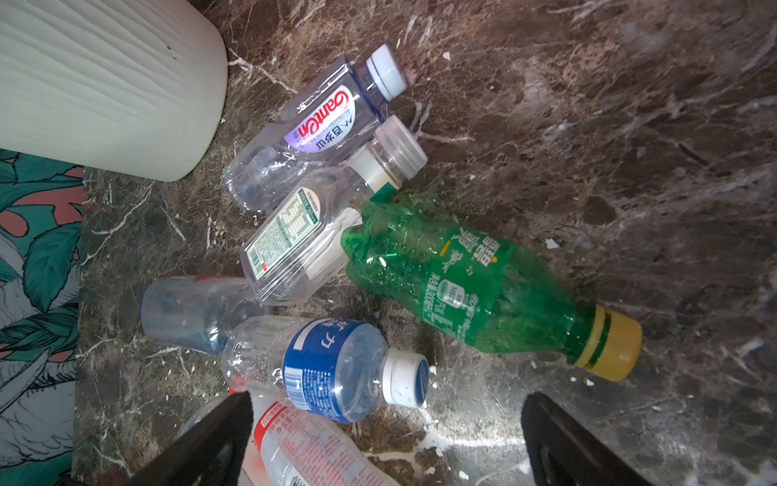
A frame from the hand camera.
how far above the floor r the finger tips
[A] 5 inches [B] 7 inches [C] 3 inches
[A]
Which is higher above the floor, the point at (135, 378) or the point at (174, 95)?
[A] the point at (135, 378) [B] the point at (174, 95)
[B]
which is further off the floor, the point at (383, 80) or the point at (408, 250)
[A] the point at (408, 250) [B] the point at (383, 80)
[A]
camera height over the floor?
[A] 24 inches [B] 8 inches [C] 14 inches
[B]
